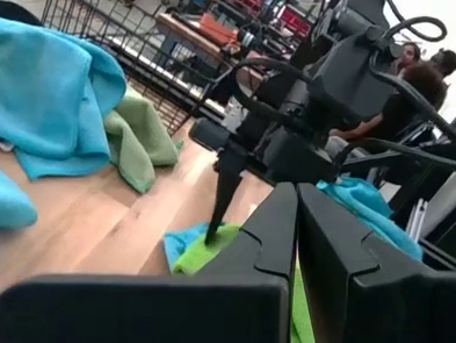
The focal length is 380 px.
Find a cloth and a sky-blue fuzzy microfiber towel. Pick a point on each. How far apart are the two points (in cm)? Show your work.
Cloth: at (353, 192), depth ≈ 69.2 cm
Sky-blue fuzzy microfiber towel: at (55, 76), depth ≈ 39.4 cm
Gap across the image ≈ 41.9 cm
Depth gap = 69.2 − 39.4 = 29.8 cm
Distance = √(gap across the image² + depth gap²) = √(41.9² + 29.8²) = 51.4 cm
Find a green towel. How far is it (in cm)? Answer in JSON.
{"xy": [188, 261], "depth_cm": 33.6}
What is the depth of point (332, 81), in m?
0.30
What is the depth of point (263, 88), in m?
0.71
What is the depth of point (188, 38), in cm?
176.9
